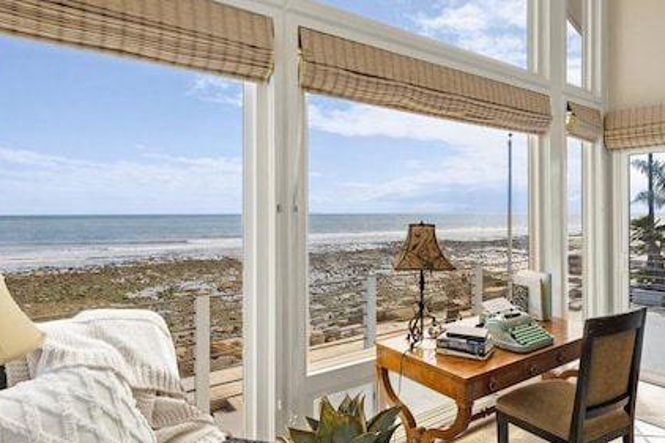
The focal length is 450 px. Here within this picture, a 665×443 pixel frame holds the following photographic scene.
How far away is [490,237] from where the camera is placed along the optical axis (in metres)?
3.02

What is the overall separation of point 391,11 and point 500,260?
1.77 m

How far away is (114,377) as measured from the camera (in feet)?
4.72

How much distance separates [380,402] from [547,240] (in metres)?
1.63

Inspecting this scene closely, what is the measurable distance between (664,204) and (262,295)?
3172 mm

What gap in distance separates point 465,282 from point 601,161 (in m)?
1.75

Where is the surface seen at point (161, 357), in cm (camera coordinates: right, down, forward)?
(-57, 46, 165)

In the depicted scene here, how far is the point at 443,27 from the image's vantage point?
2.67 metres

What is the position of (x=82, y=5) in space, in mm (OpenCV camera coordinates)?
(-839, -740, 1649)

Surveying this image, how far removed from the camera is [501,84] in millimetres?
2764

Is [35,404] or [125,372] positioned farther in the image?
[125,372]

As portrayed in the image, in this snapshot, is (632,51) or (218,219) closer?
(218,219)

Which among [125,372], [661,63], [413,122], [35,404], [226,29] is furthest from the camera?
[661,63]

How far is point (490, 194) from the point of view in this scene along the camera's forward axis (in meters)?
2.99

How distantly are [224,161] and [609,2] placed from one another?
3626 mm

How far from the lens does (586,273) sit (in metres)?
3.60

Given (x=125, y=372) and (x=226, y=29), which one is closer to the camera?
(x=125, y=372)

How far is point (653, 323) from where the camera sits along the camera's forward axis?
132 inches

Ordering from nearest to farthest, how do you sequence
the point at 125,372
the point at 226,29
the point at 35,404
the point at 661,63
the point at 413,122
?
the point at 35,404, the point at 125,372, the point at 226,29, the point at 413,122, the point at 661,63

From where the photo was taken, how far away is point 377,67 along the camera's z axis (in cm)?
225

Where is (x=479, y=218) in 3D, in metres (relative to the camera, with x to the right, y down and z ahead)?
(1.01, -0.02, 2.97)

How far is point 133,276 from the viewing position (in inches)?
77.9

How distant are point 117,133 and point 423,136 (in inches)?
62.8
